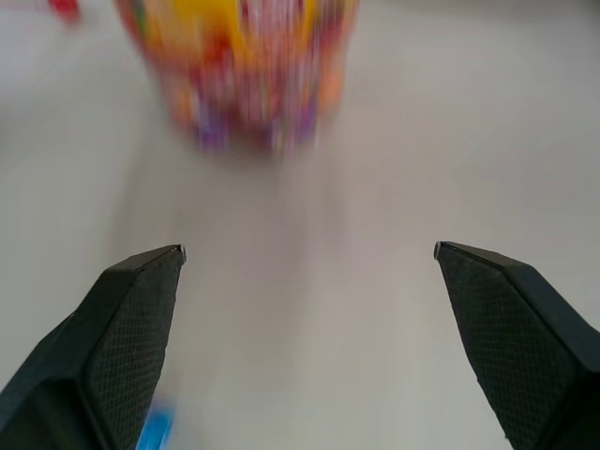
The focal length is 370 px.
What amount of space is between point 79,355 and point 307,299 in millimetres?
129

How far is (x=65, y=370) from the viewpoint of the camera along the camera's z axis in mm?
55

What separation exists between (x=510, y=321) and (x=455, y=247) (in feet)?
0.090

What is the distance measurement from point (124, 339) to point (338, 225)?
14.5cm

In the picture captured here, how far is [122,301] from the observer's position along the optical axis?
0.066 m

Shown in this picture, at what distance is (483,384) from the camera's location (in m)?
0.079

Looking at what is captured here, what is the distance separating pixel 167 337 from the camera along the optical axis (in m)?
0.091

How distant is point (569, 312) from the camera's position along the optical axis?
0.208 feet

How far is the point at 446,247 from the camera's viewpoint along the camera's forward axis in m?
0.099

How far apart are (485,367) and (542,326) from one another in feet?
0.068

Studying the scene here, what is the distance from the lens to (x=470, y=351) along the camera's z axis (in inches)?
3.36

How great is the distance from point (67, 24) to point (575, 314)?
1.081 feet

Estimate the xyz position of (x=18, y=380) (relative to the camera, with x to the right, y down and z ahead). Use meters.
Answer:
(-0.042, 0.024, 0.056)

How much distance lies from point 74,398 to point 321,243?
0.148 m

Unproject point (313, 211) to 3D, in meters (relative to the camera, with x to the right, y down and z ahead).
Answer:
(0.010, -0.007, 0.204)

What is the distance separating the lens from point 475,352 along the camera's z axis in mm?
82

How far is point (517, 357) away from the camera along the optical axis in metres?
0.068

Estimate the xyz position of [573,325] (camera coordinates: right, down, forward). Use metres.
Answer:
(0.047, 0.017, 0.061)
